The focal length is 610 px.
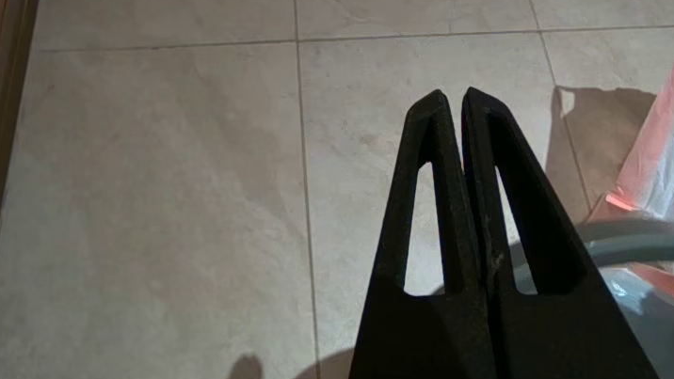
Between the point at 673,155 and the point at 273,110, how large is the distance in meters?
0.436

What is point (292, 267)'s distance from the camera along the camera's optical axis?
64.3 centimetres

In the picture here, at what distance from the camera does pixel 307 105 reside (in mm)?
727

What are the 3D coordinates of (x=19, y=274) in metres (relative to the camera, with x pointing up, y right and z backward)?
(-0.081, -0.308, -0.639)

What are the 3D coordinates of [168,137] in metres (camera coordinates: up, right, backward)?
(0.059, -0.186, -0.704)

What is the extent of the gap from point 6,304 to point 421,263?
0.406 metres

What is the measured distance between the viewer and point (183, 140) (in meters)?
0.704

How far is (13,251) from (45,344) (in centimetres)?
10.4

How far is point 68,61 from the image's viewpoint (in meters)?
0.740

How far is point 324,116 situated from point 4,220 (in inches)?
13.69

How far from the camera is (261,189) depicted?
680 millimetres

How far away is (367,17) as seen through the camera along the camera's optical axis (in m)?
0.785

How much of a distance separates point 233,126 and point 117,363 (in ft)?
0.887

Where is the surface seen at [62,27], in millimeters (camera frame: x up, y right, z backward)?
(196, -329, -760)

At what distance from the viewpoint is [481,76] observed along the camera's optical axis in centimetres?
75.0

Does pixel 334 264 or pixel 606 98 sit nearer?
pixel 334 264

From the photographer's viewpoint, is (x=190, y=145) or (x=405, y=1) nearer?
(x=190, y=145)

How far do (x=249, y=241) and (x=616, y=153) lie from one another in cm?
43.6

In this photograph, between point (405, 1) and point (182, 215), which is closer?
point (182, 215)

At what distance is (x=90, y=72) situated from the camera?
2.413 ft

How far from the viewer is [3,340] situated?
61.4 cm
